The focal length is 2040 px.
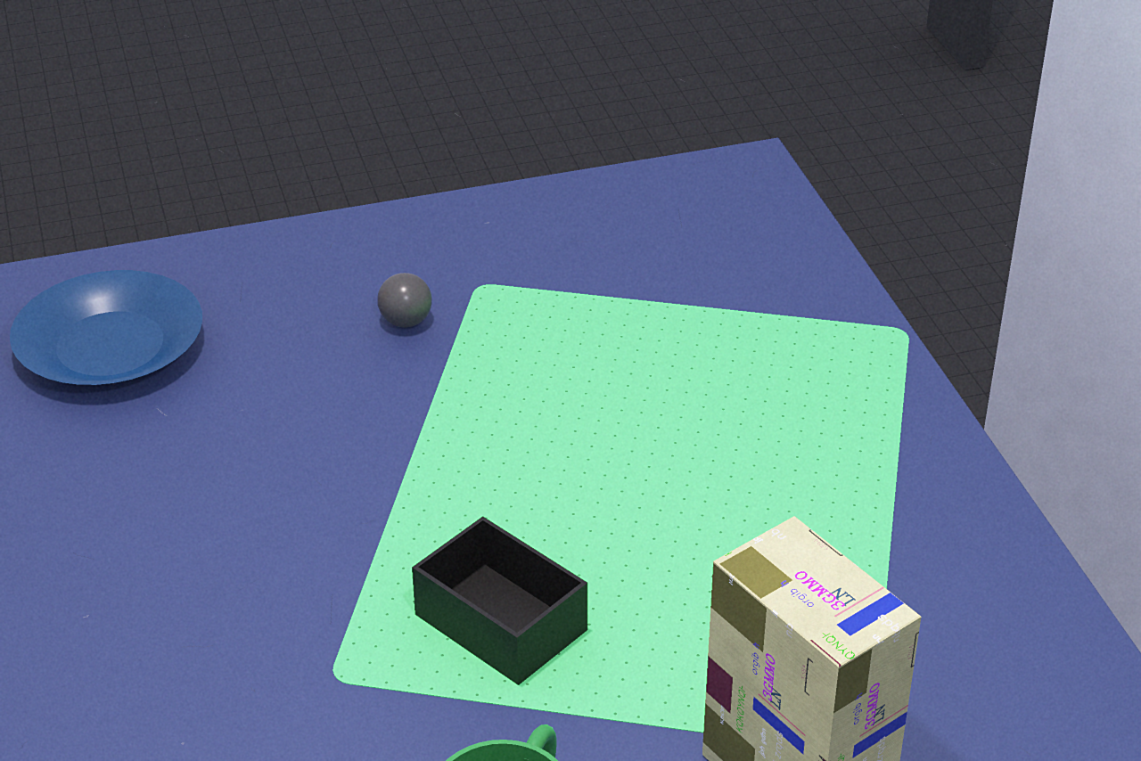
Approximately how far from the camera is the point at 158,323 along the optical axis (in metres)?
1.608

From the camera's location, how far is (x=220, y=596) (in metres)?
1.376

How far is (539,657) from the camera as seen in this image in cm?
131.7

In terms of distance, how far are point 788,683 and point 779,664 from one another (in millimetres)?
12

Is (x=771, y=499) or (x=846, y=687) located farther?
(x=771, y=499)

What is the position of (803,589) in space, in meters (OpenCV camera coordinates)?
(0.130, 0.117, 1.143)

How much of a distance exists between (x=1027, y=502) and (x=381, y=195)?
163.4cm

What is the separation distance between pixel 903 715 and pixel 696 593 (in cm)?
23.3

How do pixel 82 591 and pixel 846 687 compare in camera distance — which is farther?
pixel 82 591

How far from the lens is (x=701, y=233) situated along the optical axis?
1710 millimetres

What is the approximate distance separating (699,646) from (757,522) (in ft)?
0.420

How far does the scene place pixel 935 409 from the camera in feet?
5.017

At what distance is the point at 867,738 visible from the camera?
116.2 centimetres

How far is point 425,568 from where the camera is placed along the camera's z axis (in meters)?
1.342

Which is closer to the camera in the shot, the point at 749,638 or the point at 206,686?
the point at 749,638

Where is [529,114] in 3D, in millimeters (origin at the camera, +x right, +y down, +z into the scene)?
(-62, -404, 3102)

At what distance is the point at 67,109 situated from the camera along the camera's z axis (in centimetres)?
311.7
